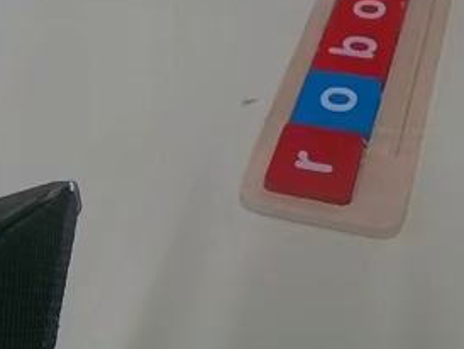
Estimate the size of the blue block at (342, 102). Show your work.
Physical size ~ 3.0 cm
Edge pixels: (301, 92), (376, 110)
Apparent size = sqrt((376 - 301)**2 + (110 - 92)**2) = 77 px
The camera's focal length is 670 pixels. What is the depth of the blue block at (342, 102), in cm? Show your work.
Depth = focal length * physical size / apparent size = 670 * 3.0 / 77 = 26.1 cm
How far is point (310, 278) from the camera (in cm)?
21.7
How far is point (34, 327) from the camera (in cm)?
8.4
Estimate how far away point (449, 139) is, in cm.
24.9
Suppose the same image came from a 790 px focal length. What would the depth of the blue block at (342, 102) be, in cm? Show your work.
Depth = focal length * physical size / apparent size = 790 * 3.0 / 77 = 30.8 cm
